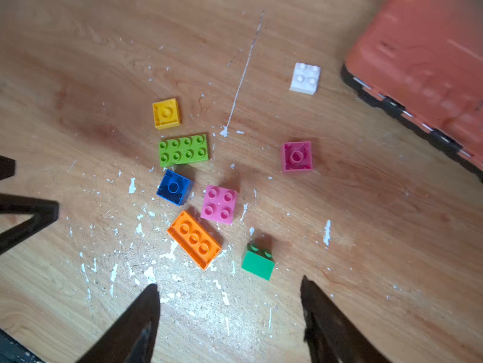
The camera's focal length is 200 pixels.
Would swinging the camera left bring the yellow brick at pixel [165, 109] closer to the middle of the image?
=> yes
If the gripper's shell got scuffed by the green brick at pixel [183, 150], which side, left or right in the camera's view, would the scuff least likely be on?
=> right
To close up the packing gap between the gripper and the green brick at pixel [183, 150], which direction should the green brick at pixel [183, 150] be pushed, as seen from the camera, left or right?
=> right
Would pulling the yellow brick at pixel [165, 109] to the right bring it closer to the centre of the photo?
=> yes
